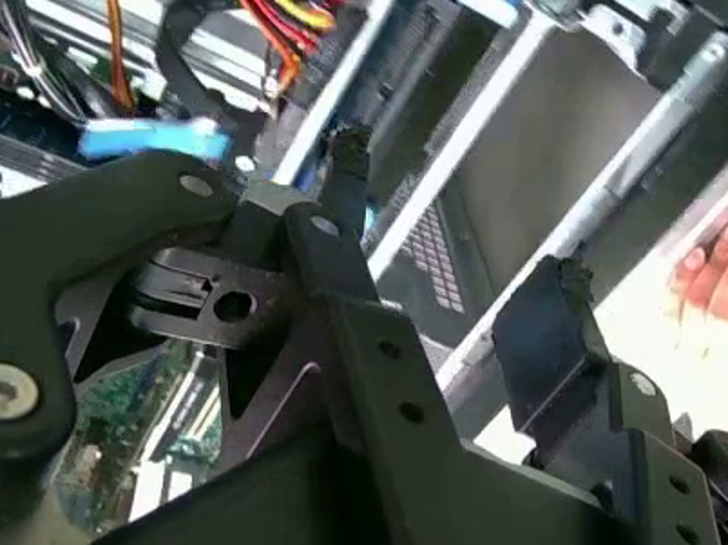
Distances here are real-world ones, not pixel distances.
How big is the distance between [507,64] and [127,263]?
13.9 cm

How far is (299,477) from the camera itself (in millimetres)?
73

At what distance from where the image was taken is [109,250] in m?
0.085

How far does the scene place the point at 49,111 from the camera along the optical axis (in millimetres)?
336

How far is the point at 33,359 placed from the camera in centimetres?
6.8

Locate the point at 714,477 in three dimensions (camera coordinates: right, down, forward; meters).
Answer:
(0.054, 0.032, 0.108)

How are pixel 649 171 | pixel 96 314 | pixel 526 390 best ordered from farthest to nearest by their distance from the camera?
pixel 649 171, pixel 526 390, pixel 96 314

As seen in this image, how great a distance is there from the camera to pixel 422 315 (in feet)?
0.854

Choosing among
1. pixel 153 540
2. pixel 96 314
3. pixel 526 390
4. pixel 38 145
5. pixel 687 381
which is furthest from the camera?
pixel 687 381

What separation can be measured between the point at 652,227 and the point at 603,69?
0.256 ft

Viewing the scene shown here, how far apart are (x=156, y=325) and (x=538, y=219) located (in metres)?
0.193

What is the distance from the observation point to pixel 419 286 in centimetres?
27.5

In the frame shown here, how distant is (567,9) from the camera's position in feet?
0.619

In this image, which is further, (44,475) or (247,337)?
(247,337)

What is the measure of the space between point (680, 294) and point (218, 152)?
1.169 ft

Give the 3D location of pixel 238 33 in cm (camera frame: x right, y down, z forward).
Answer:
(-5.8, -11.1, 33.8)

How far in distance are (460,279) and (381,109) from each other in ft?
0.361

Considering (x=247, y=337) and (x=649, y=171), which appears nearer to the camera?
(x=247, y=337)

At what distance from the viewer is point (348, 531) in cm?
7.0

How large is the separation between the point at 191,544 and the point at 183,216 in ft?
0.154

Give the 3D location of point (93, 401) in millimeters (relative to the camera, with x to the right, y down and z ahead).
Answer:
(-168, 80, 452)

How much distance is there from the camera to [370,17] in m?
0.193

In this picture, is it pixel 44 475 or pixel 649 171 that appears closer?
pixel 44 475
